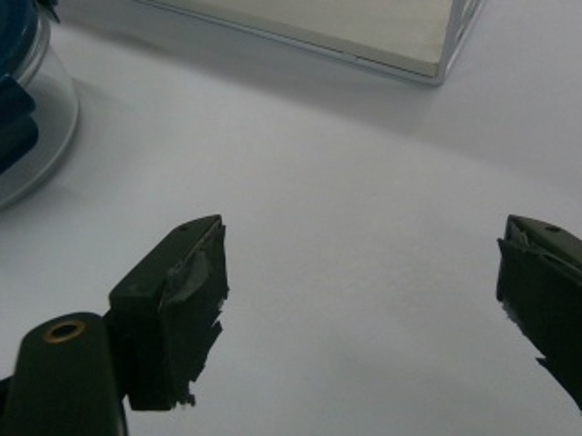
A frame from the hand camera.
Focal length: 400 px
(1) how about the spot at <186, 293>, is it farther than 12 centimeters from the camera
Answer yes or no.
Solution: No
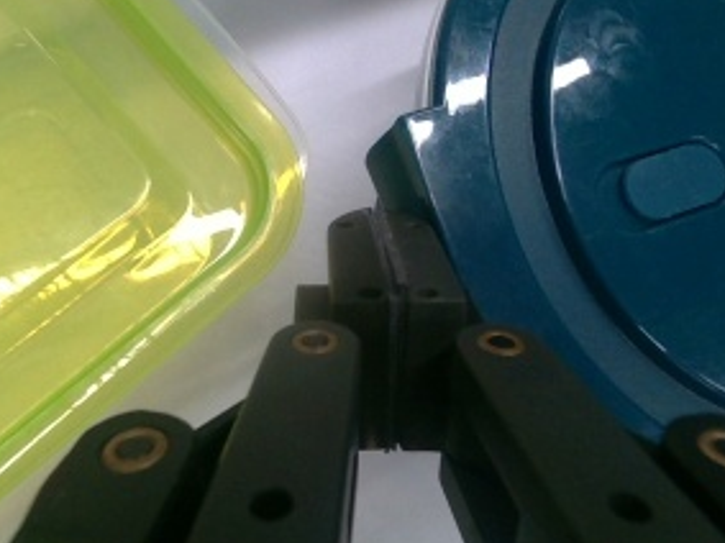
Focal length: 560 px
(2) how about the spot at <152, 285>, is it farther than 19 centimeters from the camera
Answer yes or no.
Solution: No
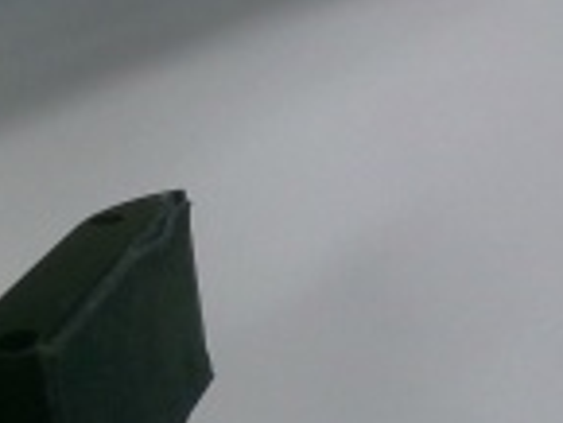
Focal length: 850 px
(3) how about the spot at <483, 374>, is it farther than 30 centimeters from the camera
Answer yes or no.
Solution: No
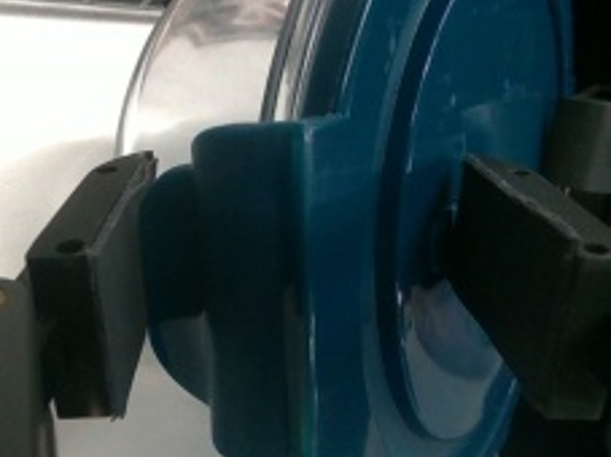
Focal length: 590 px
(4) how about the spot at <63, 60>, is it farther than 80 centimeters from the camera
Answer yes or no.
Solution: No
